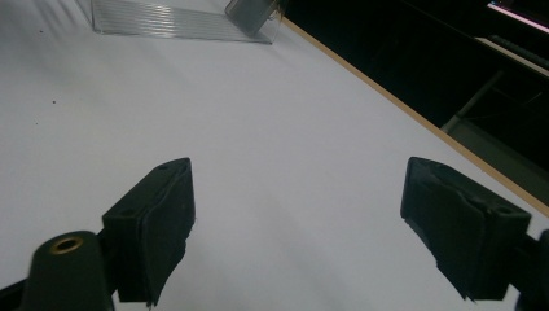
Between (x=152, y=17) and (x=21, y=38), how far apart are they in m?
0.15

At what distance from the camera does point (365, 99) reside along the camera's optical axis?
422 mm

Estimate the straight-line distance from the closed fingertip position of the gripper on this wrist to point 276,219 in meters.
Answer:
0.09

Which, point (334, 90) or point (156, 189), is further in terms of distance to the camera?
point (334, 90)

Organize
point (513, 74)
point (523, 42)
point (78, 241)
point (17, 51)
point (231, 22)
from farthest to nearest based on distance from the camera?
point (523, 42) > point (513, 74) > point (231, 22) > point (17, 51) > point (78, 241)

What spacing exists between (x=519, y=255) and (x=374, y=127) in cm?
31.3

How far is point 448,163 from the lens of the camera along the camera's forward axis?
36.0 cm

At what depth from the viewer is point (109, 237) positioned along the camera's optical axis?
62 millimetres

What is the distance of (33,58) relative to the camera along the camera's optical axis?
0.23 m

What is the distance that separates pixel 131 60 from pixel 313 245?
0.24 metres

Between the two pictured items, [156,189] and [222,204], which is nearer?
[156,189]

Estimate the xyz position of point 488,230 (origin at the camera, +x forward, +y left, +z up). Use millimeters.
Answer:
(63, -49, -17)

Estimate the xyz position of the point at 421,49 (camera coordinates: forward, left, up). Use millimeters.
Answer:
(1635, -863, 616)

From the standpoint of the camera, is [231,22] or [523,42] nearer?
[231,22]

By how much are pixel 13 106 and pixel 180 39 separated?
20.1 cm

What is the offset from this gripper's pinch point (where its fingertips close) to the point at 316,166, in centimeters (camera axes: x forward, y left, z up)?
(14.6, -3.0, -0.4)

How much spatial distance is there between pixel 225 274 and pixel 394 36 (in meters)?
1.54

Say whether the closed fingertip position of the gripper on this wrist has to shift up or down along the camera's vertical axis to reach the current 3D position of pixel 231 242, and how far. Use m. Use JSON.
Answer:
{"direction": "down", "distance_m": 0.047}

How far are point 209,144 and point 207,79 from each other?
103 millimetres

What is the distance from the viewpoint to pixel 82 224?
0.15m

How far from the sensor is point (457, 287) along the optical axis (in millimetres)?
73

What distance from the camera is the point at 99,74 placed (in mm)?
243

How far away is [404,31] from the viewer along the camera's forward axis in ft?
4.65

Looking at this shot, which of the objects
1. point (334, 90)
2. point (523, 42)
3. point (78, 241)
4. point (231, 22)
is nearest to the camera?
point (78, 241)

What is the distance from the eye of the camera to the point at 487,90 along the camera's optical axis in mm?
1390

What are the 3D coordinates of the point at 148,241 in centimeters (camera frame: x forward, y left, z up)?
(6.3, 2.8, -1.9)

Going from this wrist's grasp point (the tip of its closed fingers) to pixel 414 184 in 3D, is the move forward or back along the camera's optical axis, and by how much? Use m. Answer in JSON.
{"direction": "back", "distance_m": 0.022}
